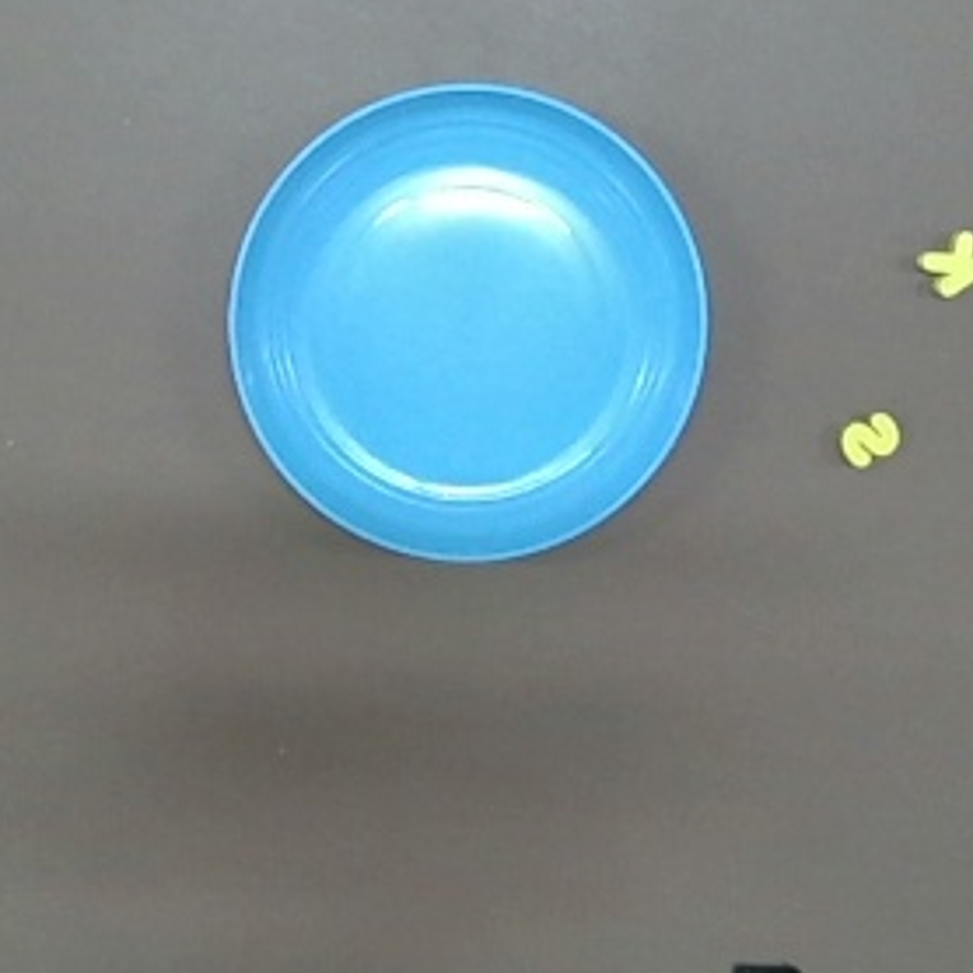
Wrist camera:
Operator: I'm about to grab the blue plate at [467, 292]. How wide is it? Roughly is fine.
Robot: 20 cm
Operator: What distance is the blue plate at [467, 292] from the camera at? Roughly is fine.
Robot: 58 cm
